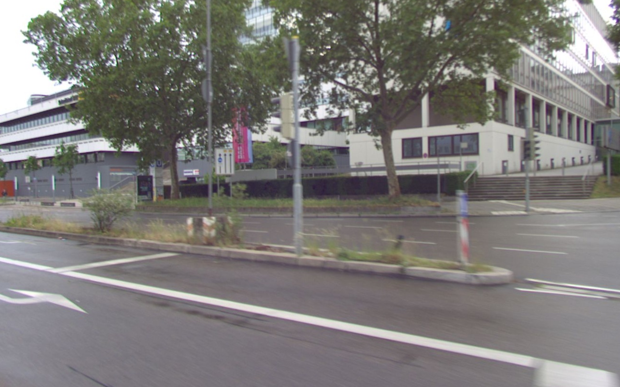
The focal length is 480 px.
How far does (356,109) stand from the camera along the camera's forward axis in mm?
25235

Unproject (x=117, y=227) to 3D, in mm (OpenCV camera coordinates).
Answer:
(-5971, 1012, 14443)

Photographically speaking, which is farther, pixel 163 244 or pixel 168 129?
pixel 168 129

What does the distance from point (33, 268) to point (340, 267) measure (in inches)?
293

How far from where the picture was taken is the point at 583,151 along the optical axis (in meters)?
63.8

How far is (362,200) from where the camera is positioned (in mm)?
30746

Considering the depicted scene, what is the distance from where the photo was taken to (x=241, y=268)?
389 inches

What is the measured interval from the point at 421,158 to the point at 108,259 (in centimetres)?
3049

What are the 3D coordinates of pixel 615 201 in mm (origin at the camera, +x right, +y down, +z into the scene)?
(16145, 403, 26144)

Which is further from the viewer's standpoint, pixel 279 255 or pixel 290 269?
pixel 279 255

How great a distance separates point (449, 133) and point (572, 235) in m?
24.0

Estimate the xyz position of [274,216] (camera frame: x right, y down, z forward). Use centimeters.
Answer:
(-198, 124, 2614)

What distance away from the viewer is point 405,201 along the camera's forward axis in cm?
2502

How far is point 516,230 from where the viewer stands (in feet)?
54.2

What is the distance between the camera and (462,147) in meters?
30.8

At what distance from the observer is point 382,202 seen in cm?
3000

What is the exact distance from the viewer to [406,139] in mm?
39726

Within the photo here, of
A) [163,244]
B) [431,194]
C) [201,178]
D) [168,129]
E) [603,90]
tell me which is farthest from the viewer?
[603,90]

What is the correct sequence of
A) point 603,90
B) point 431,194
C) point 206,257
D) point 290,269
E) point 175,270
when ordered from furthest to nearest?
point 603,90, point 431,194, point 175,270, point 206,257, point 290,269

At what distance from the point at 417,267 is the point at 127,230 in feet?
30.0

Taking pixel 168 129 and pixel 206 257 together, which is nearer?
pixel 206 257

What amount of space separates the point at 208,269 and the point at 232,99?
23402 mm

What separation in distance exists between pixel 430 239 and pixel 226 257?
6882 millimetres
